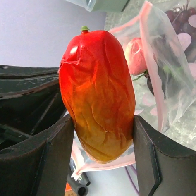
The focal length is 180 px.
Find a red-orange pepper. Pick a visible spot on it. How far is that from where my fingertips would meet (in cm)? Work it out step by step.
Where the fingertips would meet: pixel (105, 118), depth ~ 14.9 cm
Red-orange pepper: pixel (96, 89), depth ~ 11.5 cm
Forward = object depth - fingertip depth = 11.5 - 14.9 = -3.4 cm
Right of the fingertips ~ -0.4 cm
Down from the fingertips ~ -2.3 cm
Distance = sqrt(forward**2 + right**2 + down**2) = sqrt((-3.4)**2 + (-0.4)**2 + (-2.3)**2) = 4.1 cm
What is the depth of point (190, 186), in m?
0.048
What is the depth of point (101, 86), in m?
0.115
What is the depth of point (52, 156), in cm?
8.6
